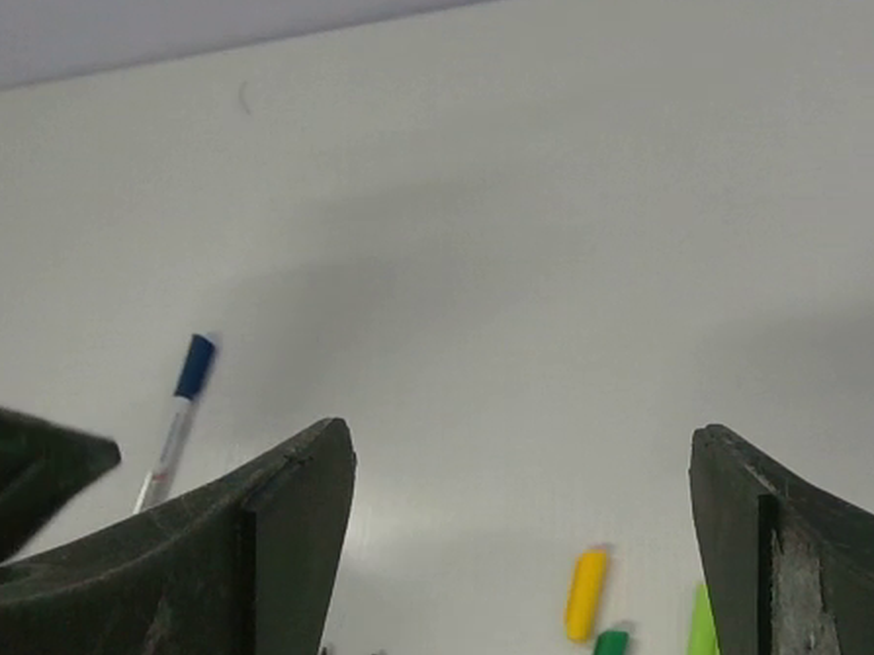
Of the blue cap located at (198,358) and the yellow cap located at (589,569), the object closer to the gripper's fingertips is the yellow cap.
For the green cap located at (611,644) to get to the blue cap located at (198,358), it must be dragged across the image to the left.
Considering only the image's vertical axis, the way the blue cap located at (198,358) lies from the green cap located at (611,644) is up.
